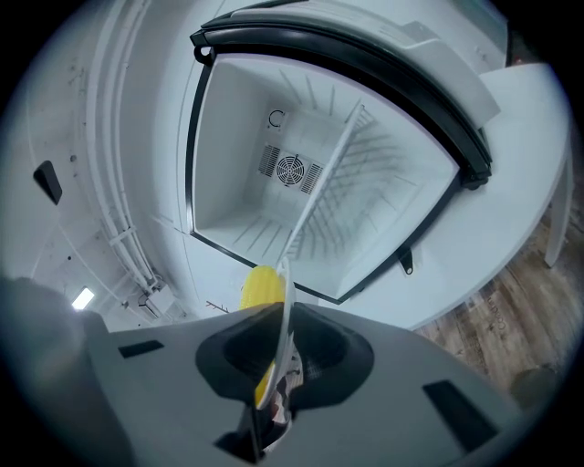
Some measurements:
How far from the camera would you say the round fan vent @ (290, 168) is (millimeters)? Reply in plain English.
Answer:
The estimated depth of the round fan vent @ (290, 168) from the camera is 372 millimeters.
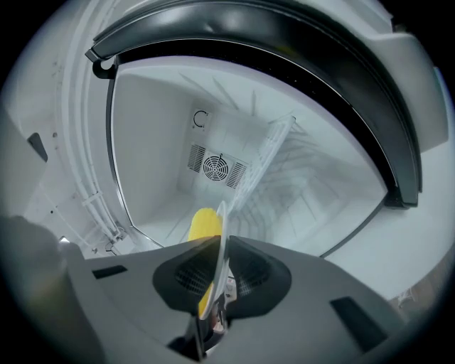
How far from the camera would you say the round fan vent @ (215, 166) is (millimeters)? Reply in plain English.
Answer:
The estimated depth of the round fan vent @ (215, 166) from the camera is 322 millimeters.
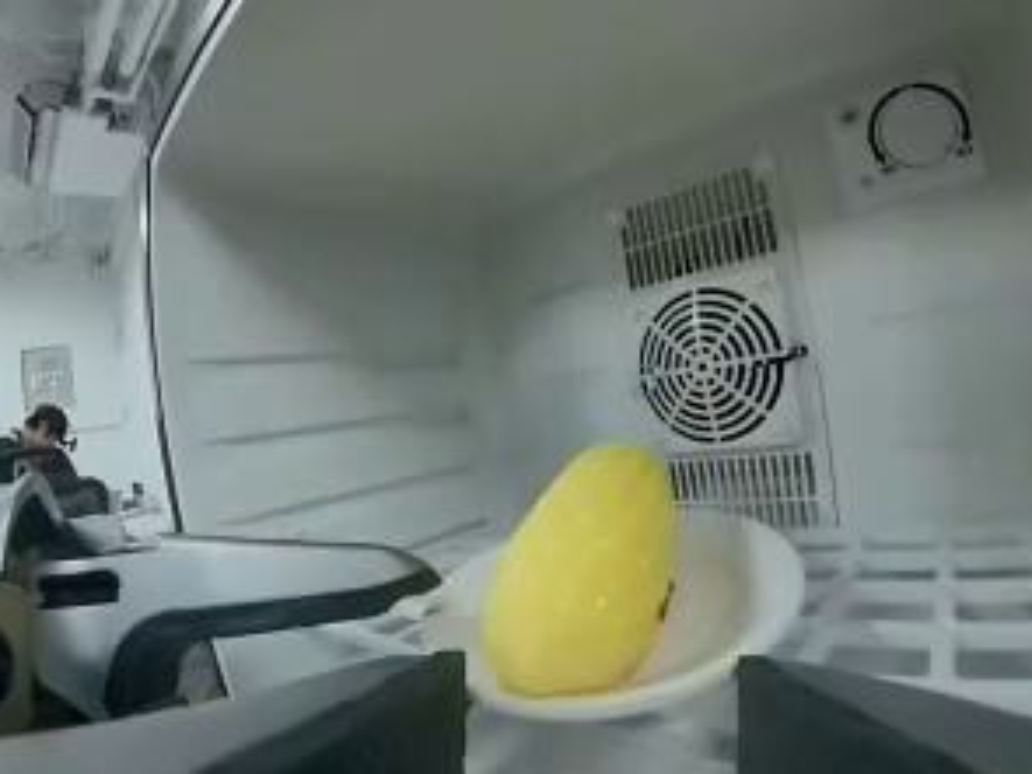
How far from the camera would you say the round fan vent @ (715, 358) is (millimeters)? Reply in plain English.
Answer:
The estimated depth of the round fan vent @ (715, 358) from the camera is 268 millimeters.
